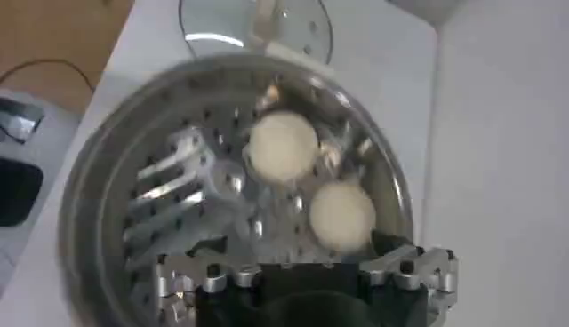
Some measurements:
[INFO] the steamer at (90,178) → the spot at (137,233) length: 7.4 cm
[INFO] depth order the spot at (237,303) vs the steamer at (90,178) - farther: The steamer at (90,178)
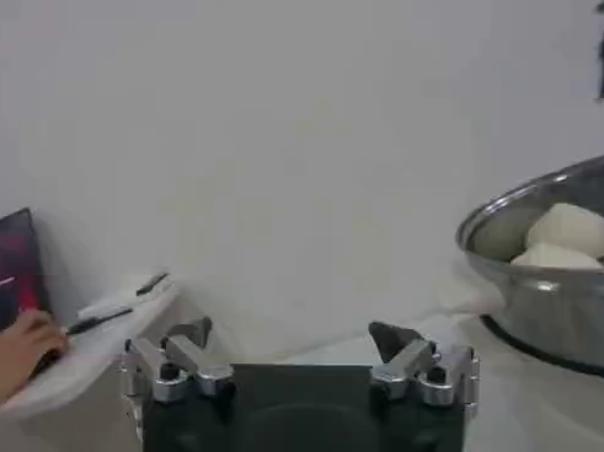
[INFO] the spot at (502,134) → the spot at (294,297) length: 43.7 cm
[INFO] depth order the spot at (25,327) vs the spot at (73,145) - farther: The spot at (73,145)
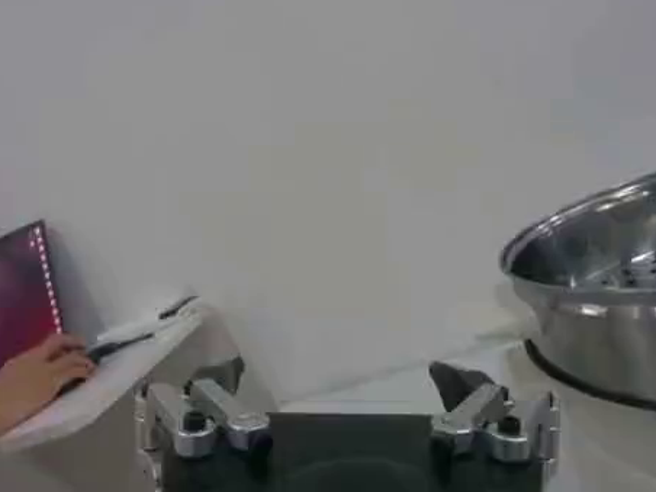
[INFO] the spot at (629,90) → the spot at (129,349) length: 76.8 cm
